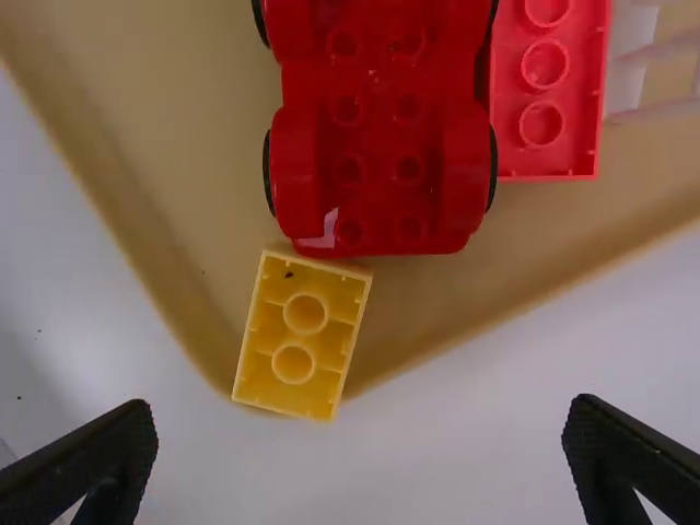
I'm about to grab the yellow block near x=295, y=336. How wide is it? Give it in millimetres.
34

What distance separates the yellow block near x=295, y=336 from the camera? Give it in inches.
5.1

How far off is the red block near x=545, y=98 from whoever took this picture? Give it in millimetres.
115

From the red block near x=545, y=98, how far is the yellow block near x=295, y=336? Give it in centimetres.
9.8

